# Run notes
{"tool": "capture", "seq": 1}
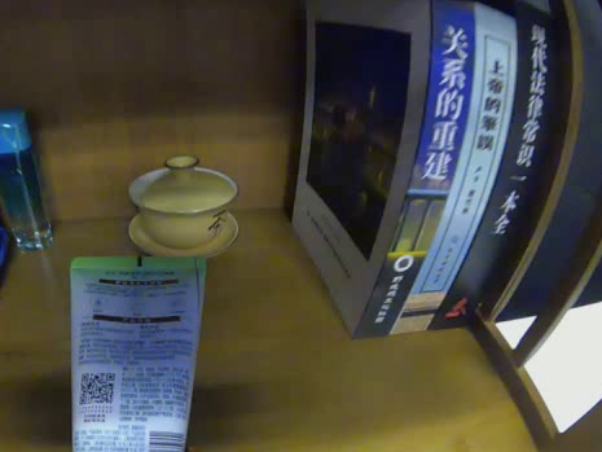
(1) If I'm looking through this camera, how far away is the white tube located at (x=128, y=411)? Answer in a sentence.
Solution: Its depth is about 0.103 m.
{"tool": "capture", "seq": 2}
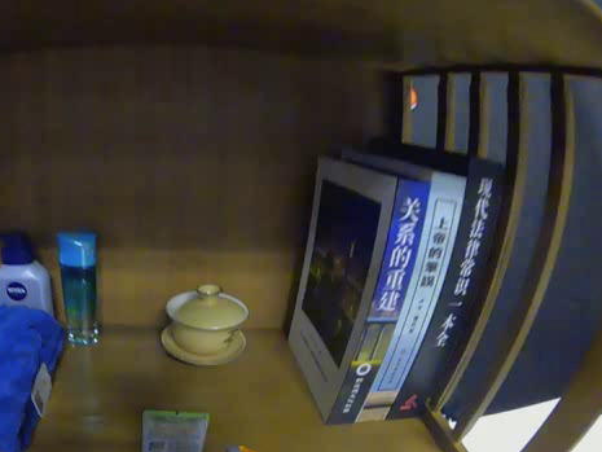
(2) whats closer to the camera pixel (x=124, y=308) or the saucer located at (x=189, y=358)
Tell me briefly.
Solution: Should be the saucer located at (x=189, y=358).
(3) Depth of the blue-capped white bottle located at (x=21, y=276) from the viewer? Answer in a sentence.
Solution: It's about 0.362 m away.
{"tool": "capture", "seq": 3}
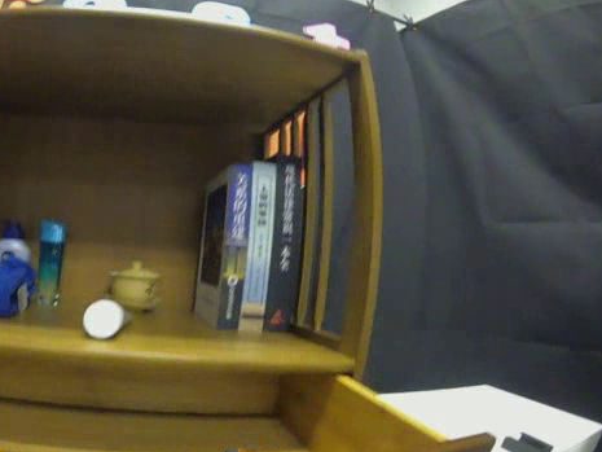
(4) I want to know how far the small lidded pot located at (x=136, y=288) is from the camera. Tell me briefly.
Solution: 0.584 m, roughly.
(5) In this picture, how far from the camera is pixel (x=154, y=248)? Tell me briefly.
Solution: 0.694 m from the camera.
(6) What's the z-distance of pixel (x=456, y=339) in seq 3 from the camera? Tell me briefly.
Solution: 1.375 m from the camera.
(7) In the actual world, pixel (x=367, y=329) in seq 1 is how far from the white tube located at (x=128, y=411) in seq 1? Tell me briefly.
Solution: Best guess: 0.203 m.
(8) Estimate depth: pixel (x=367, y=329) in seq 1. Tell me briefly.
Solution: About 0.281 m from the camera.
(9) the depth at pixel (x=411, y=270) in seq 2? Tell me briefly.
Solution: Approximately 0.302 m.
